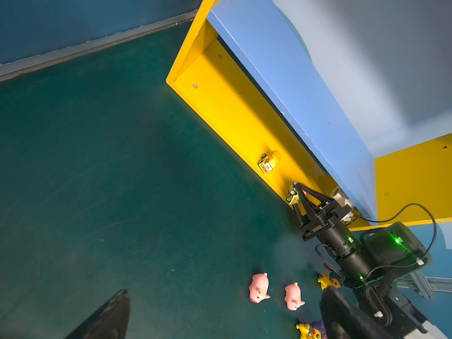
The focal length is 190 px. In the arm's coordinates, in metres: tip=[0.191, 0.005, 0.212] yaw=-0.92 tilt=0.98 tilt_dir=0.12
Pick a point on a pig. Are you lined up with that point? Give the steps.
Pig: pixel (259, 285)
Where the gripper would land if lowered vertically: (135, 269)
Error right in the picture ≈ 0.201 m
Error up in the picture ≈ -0.033 m
Picture right, in the arm's axes = (cos(yaw), sin(yaw)) = (cos(-0.92), sin(-0.92)) = (0.606, -0.796)
Picture up, in the arm's axes = (-sin(yaw), cos(yaw)) = (0.796, 0.606)
Move = error right × picture right + error up × picture up = 0.201 × (0.606, -0.796) + (-0.033) × (0.796, 0.606) = (0.096, -0.180) m
Target = tip + move = (0.191, 0.005) + (0.096, -0.180) = (0.287, -0.175) m
Length of the move = √(0.096² + (-0.180)²) = 0.204 m
Lined up (within 0.02 m)? 0.204 ≥ 0.02, so no
